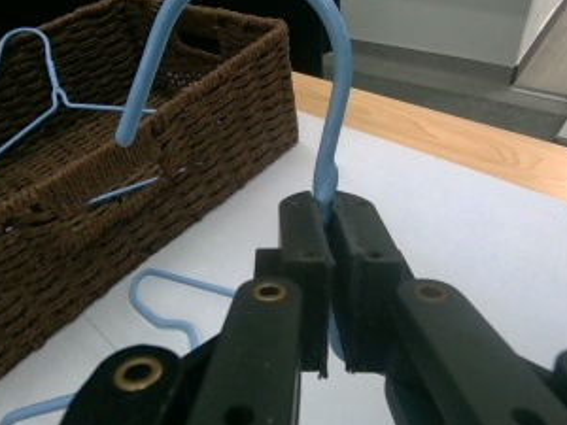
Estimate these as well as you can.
Could you work out the distance between the brown woven basket near x=197, y=102 and the spot at pixel x=110, y=284? Reply in plain English. They're about 15.4 centimeters apart.
Which is at less depth: the brown woven basket near x=197, y=102 or the spot at pixel x=545, y=84? Reply in plain English. The brown woven basket near x=197, y=102, I think.
Depth of the spot at pixel x=397, y=2 from the viewer? Reply in plain English. Maybe 160.6 centimeters.
Which lies at a shorter distance from the camera: the spot at pixel x=411, y=329 or the spot at pixel x=110, y=284? Reply in plain English. Closer: the spot at pixel x=411, y=329
Which is farther from the spot the photo was taken from, the spot at pixel x=135, y=195 or the spot at pixel x=467, y=118? Reply in plain English. It's the spot at pixel x=467, y=118.
Tell me how far into the scene the spot at pixel x=114, y=95 sits, measured from the camera. Reply in plain English. Approximately 51.5 centimeters.
